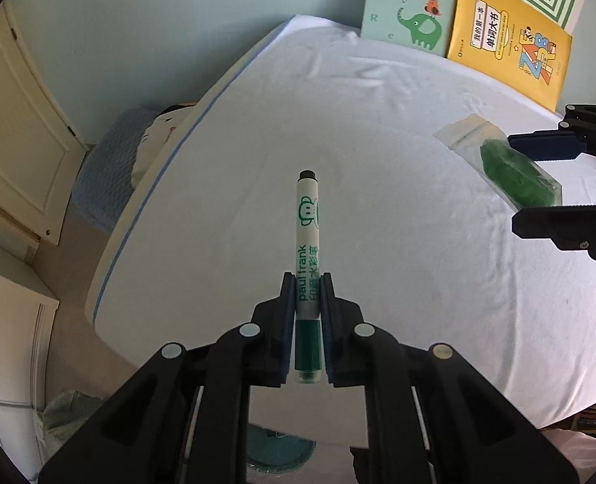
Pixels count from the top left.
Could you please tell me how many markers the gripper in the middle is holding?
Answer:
The gripper in the middle is holding one marker.
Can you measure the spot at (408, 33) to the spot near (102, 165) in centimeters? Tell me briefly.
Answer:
Roughly 100.9 cm in a straight line.
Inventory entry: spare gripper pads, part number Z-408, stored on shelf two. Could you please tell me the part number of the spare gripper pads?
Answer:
The part number of the spare gripper pads is Z-408.
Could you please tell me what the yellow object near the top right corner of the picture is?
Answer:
It is a yellow book with Chinese writing and colourful letters on its cover.
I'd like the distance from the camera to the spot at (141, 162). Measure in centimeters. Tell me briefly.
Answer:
55.5 cm or so.
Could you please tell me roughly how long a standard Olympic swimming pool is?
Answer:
A standard Olympic swimming pool is 50 metres long.
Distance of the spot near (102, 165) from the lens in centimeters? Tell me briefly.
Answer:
Around 69.0 cm.
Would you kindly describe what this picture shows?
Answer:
The picture shows a black gripper holding a white and green marker over a table with a white cover, with a second black gripper holding a clear packet with something green inside at the right and books at the top right.
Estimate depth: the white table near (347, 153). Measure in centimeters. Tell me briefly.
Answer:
It's roughly 26.7 cm from the lens.
